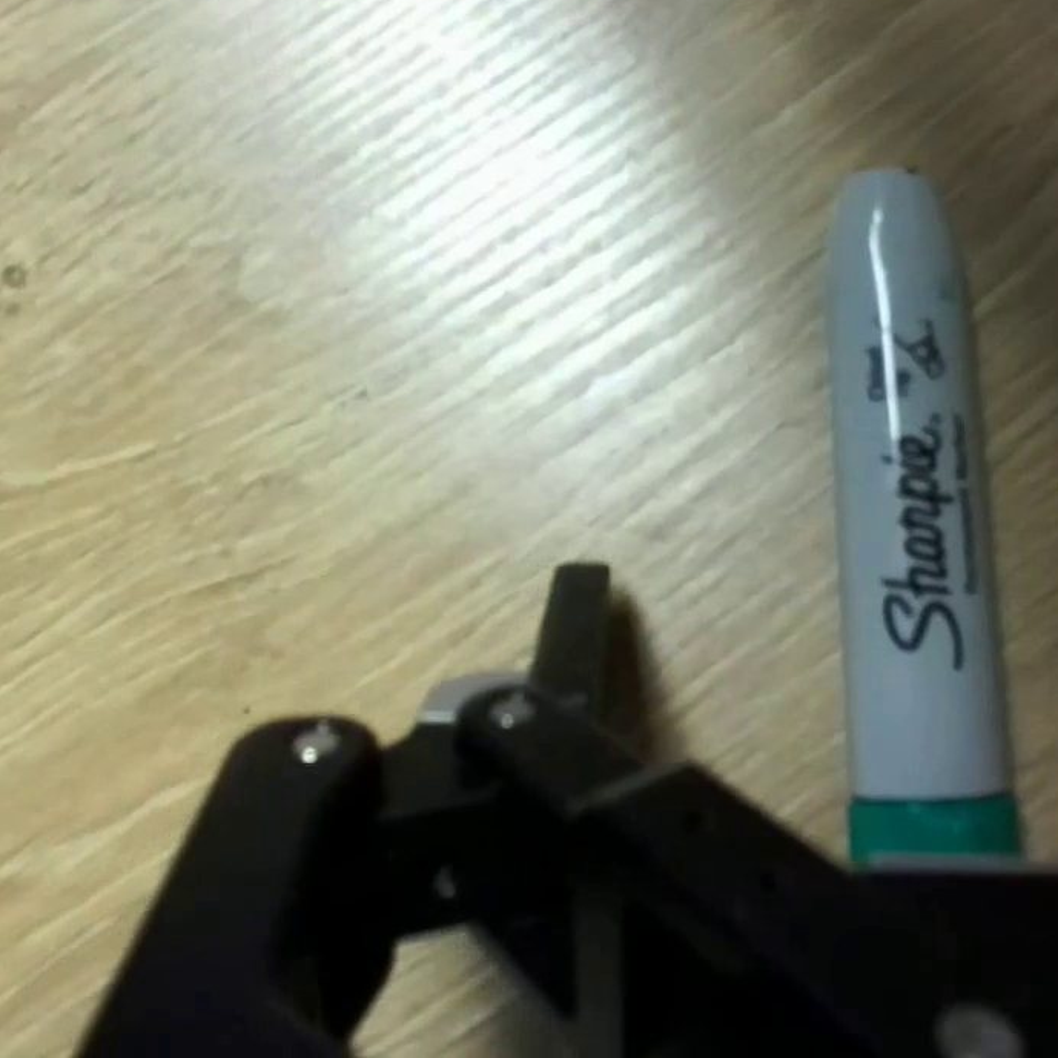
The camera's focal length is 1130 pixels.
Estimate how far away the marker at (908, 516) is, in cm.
15.8
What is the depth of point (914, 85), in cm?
17.6
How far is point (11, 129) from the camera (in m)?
0.189
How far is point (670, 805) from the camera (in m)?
0.094
